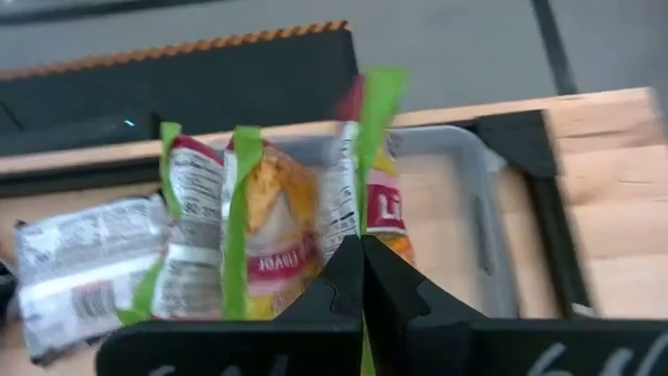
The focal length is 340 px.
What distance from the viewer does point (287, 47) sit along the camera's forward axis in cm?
130.1

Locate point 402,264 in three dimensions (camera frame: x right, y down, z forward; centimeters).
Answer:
(1.7, 1.8, 8.2)

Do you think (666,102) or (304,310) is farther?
(666,102)

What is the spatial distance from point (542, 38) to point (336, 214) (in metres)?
1.594

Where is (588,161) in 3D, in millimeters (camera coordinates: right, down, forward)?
(228, -25, 299)

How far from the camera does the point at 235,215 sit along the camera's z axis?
163 millimetres

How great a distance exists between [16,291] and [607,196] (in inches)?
19.70

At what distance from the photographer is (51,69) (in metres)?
1.327

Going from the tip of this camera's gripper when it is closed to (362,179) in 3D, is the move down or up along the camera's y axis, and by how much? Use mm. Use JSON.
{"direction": "up", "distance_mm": 22}

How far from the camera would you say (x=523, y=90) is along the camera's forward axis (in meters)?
1.274

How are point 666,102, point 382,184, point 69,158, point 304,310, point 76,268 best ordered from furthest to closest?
1. point 666,102
2. point 69,158
3. point 76,268
4. point 382,184
5. point 304,310

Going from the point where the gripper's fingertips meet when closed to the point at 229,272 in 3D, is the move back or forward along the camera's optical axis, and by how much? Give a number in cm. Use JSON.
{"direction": "forward", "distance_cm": 4.8}

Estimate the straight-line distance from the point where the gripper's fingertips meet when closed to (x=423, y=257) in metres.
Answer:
0.194

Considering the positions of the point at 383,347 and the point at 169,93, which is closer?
the point at 383,347

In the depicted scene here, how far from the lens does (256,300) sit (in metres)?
0.156

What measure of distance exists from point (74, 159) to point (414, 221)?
31.4cm

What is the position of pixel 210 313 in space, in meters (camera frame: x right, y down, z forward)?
(-0.063, 0.065, 0.175)

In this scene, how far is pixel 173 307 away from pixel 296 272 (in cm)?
6.4

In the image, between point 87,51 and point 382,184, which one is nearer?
point 382,184

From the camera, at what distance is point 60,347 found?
0.251 m

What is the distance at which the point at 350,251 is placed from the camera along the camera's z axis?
91 mm

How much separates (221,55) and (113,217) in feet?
3.909

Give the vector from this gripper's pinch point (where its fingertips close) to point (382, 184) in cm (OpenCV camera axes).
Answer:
(0.8, -2.0, 1.7)

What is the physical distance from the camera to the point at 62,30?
1.386 metres

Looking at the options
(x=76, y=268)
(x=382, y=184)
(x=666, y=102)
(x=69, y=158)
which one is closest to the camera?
(x=382, y=184)

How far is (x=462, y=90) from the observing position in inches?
50.61

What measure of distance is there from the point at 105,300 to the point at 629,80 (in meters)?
1.714
